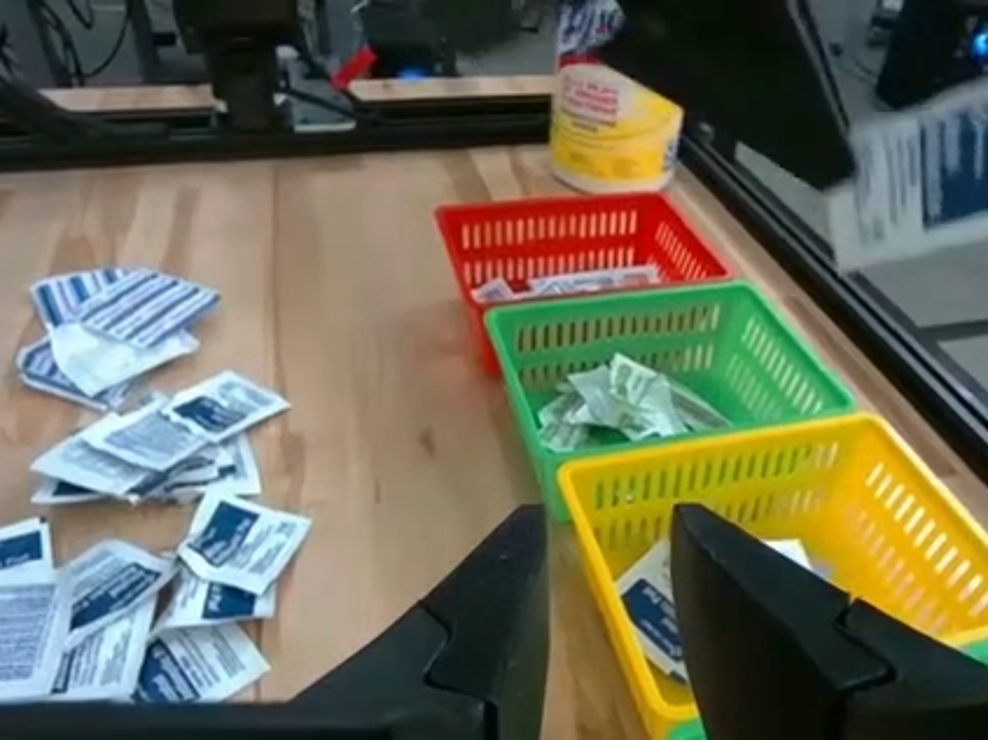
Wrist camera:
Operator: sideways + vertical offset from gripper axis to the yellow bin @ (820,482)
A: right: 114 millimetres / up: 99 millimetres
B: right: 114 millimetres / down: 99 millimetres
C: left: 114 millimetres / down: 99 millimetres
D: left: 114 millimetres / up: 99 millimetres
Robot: B: right: 114 millimetres / down: 99 millimetres
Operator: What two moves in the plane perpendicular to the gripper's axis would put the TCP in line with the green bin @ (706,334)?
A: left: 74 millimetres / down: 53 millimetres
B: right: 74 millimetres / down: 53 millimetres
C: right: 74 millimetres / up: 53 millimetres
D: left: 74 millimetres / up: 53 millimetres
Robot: B: right: 74 millimetres / down: 53 millimetres
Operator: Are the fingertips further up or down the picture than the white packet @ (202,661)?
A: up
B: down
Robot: A: up
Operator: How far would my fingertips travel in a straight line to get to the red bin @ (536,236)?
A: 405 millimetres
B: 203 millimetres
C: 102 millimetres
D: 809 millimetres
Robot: A: 405 millimetres
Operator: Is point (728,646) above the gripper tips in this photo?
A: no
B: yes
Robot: A: no
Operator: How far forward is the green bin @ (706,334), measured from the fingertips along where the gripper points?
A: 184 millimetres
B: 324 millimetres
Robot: B: 324 millimetres
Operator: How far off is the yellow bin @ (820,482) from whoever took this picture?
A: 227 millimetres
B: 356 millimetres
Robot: B: 356 millimetres
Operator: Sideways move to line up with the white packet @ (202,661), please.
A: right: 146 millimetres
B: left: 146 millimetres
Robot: B: left: 146 millimetres
